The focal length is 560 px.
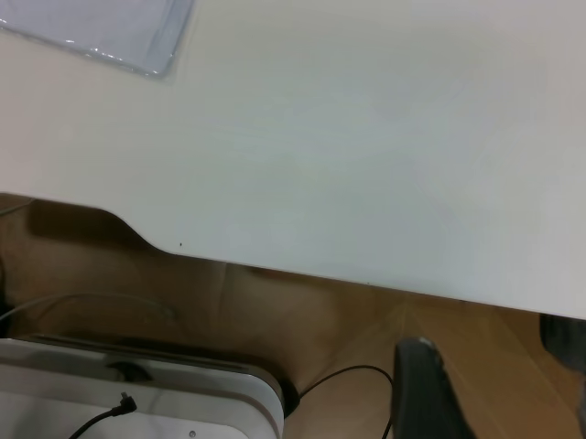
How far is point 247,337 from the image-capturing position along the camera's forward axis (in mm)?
1245

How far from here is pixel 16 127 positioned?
435 mm

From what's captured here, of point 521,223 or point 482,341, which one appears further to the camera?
point 482,341

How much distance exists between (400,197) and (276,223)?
0.10m

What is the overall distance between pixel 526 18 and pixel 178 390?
588 mm

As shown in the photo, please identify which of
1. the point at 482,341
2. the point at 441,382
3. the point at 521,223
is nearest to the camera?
the point at 441,382

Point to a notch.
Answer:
[137,233]

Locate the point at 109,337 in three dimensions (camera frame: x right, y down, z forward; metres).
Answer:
(-0.404, 0.256, 1.269)

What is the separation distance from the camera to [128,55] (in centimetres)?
43.7

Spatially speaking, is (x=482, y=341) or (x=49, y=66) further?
(x=482, y=341)

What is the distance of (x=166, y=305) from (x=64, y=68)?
887 millimetres

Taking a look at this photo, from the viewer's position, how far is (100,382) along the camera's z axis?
72.6cm

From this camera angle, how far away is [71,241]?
1.29 m

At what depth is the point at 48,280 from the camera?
4.221 ft

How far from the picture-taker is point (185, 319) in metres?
1.26

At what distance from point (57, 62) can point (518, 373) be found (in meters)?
1.12

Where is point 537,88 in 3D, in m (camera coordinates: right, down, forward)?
(0.191, -0.105, 0.431)

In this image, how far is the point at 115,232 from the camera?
1280 millimetres
